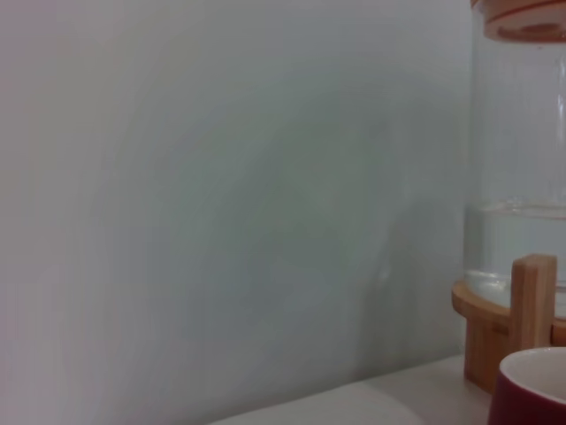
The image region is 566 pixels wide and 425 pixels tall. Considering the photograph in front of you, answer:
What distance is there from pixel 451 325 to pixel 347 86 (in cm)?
25.9

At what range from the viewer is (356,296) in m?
0.470

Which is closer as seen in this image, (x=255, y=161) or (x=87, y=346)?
(x=87, y=346)

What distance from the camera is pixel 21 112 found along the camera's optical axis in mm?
324

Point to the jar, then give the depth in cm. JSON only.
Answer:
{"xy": [521, 221], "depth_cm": 33.6}

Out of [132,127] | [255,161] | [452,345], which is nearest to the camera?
[132,127]

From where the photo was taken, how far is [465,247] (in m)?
0.390

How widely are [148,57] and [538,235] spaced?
0.888 feet

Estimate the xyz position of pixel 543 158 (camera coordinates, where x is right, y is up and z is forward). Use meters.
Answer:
(0.178, 0.038, 0.365)

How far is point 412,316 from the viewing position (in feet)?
1.661

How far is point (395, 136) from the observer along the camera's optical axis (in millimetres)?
470

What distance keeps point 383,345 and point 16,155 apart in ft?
1.115

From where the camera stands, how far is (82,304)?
35.4 cm

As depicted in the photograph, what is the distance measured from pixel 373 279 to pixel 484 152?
0.468ft

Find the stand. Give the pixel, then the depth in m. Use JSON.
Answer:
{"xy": [533, 301], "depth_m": 0.300}

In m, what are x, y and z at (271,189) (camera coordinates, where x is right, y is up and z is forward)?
(-0.005, 0.020, 0.414)

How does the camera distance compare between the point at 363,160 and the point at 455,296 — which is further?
the point at 363,160

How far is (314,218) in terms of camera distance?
1.436 feet

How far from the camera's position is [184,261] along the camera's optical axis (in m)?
0.386
